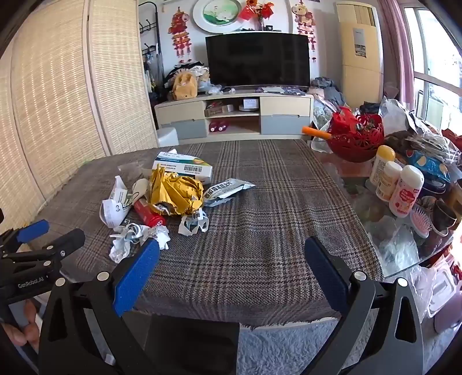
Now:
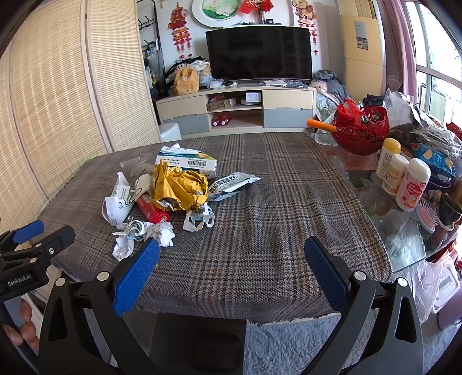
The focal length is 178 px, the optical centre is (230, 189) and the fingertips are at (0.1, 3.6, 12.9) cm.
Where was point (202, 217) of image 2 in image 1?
[196, 221]
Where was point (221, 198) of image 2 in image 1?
[215, 203]
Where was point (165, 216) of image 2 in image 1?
[160, 220]
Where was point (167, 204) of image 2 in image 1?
[163, 208]
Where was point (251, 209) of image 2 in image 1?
[245, 214]
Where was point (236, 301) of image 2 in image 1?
[228, 304]
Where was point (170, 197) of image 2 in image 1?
[166, 202]
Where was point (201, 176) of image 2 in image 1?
[196, 181]
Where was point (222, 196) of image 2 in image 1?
[217, 201]
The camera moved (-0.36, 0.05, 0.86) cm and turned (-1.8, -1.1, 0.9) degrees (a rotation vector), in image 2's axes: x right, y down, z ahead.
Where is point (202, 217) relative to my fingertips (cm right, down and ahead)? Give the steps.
Match in image 1: (196, 221)
Lens distortion: small
With the camera's turn undone = (196, 221) rotated by (1.8, 1.1, -0.9) degrees = (200, 216)
Disparity in x = 200 - 202 = -2 px, too small to triangulate
Depth ≈ 26.7 cm
Right of the camera = (x - centre x) × depth / focal length = (202 - 230) × 26.7 / 178 = -4.2 cm
Down from the camera = (y - centre y) × depth / focal length = (217 - 189) × 26.7 / 178 = 4.2 cm
Offset = (right, down, depth) - fingertips = (-4.2, 4.2, 26.7) - (0.1, 3.6, 12.9) = (-4.3, 0.6, 13.8) cm
Would the fingertips close on that exact spot? no
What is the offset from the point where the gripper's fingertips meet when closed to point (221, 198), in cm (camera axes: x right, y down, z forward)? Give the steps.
Match in image 1: (215, 203)
Lens distortion: small
With the camera's turn undone = (215, 203) rotated by (1.8, 1.1, -0.9) degrees = (219, 198)
Disparity in x = 219 - 221 = -2 px, too small to triangulate
Depth ≈ 31.9 cm
Right of the camera = (x - centre x) × depth / focal length = (221 - 230) × 31.9 / 178 = -1.6 cm
Down from the camera = (y - centre y) × depth / focal length = (198 - 189) × 31.9 / 178 = 1.6 cm
Offset = (right, down, depth) - fingertips = (-1.6, 1.6, 31.9) - (0.1, 3.6, 12.9) = (-1.7, -2.0, 19.0) cm
Would the fingertips close on that exact spot? no
